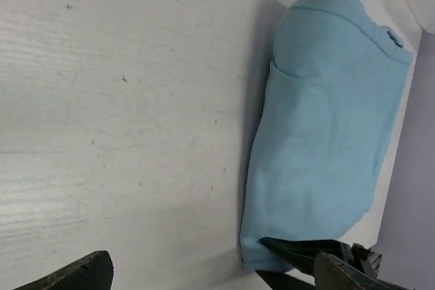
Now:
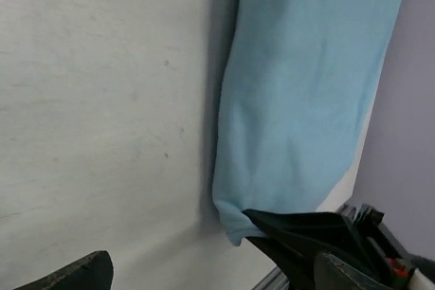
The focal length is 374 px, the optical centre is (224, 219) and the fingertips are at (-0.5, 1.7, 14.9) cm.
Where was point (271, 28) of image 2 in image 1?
[286, 115]
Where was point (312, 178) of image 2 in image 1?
[329, 218]
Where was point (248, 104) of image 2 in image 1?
[268, 167]
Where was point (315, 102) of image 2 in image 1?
[331, 159]
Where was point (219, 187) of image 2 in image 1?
[244, 228]
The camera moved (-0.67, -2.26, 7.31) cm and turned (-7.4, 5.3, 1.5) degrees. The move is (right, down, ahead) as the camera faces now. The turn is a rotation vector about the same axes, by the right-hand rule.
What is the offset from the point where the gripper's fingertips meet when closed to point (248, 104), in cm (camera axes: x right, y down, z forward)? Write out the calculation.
In image 1: (268, 167)
Lens distortion: too large to triangulate
Estimated depth ≈ 25.8 cm
Right of the camera = (x - centre x) * depth / focal length = (248 - 224) * 25.8 / 374 = 1.7 cm
Down from the camera = (y - centre y) * depth / focal length = (104 - 219) * 25.8 / 374 = -7.9 cm
Offset = (right, down, depth) - fingertips = (1.7, -7.9, 25.8) - (-0.5, 1.7, 14.9) = (2.2, -9.6, 10.9) cm
Between the fingers? no
